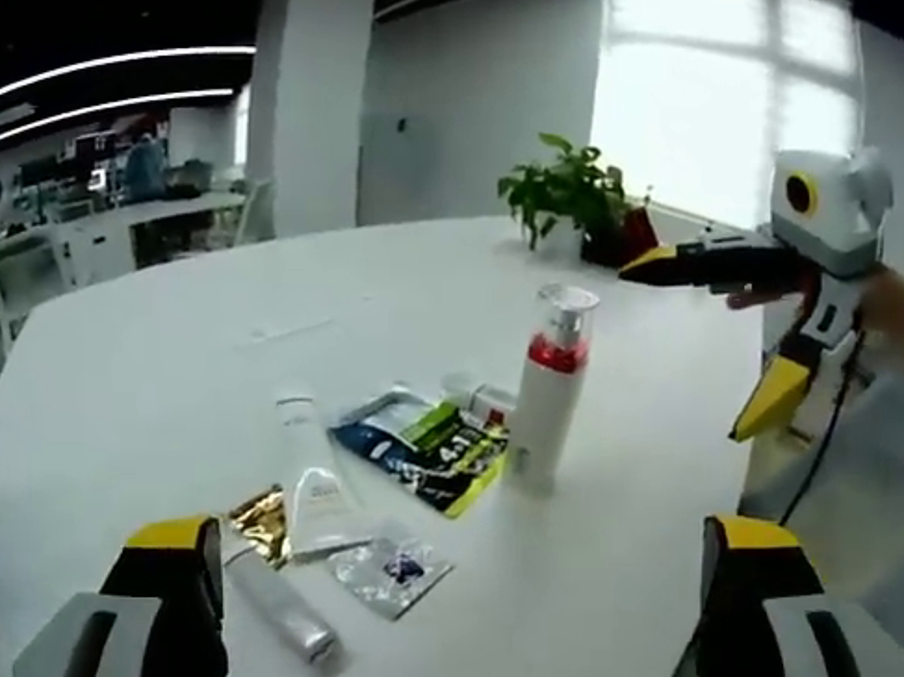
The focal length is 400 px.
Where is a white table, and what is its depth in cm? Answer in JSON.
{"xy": [140, 345], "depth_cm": 43.7}
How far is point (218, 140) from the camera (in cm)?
420.5
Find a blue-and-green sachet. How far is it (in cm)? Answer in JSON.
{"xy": [426, 444], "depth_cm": 34.9}
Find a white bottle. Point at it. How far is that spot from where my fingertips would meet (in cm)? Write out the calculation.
Where the fingertips would meet: pixel (455, 497), depth ≈ 12.4 cm
White bottle: pixel (550, 397), depth ≈ 27.0 cm
Forward = object depth − fingertip depth = 27.0 − 12.4 = 14.6 cm
Right of the fingertips ≈ 6.4 cm
Down from the fingertips ≈ -1.4 cm
Total distance = √(forward² + right² + down²) = √(14.6² + 6.4² + (-1.4)²) = 16.0 cm
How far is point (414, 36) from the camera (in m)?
2.718
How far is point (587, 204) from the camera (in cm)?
93.3
